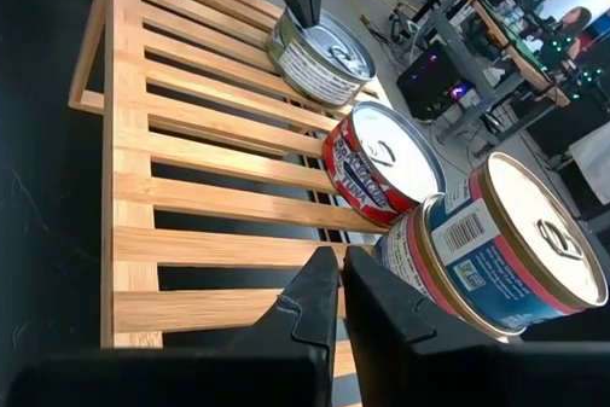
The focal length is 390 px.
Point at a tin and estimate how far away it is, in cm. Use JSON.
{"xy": [511, 257], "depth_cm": 16.5}
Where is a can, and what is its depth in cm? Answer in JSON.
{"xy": [382, 166], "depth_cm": 24.7}
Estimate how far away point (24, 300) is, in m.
0.268
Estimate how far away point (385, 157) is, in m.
0.253
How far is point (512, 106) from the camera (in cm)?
360.9
